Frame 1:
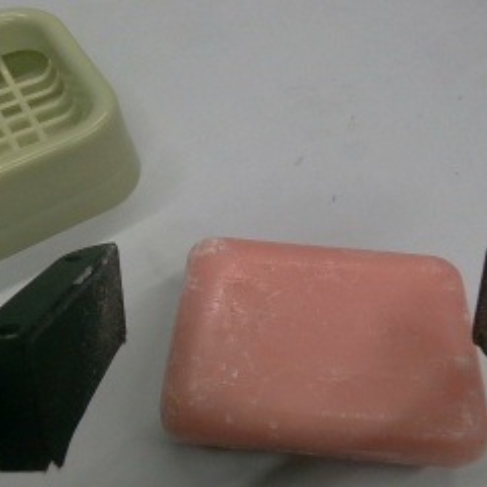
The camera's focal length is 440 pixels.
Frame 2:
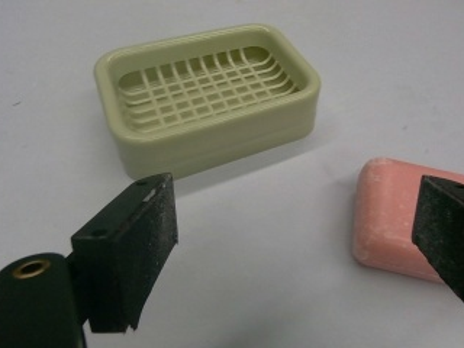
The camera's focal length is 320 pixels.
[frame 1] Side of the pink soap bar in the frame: right.
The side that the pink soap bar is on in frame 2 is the right.
